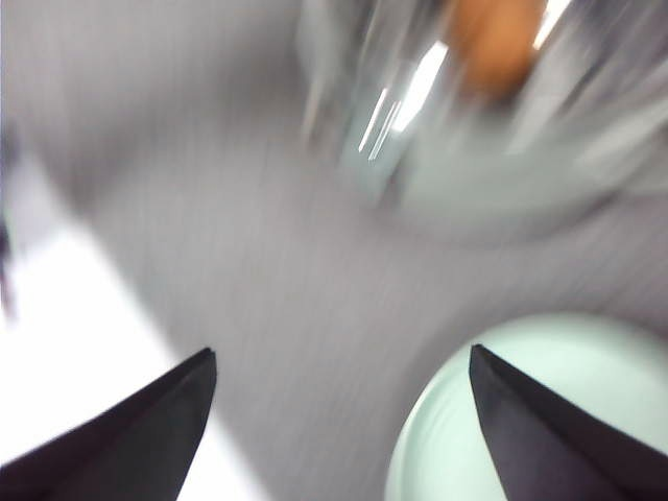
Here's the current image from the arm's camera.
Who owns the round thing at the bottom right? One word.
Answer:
Unknown
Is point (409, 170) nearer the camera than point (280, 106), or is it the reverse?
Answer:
point (409, 170)
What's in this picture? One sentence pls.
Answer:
A blurry close-up of a grey surface with a pale round item at the lower right, some shiny and orange things at the top, and two dark gripper fingers at the bottom.
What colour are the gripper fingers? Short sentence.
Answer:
The gripper fingers are black.
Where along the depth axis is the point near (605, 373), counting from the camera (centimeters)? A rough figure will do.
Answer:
30
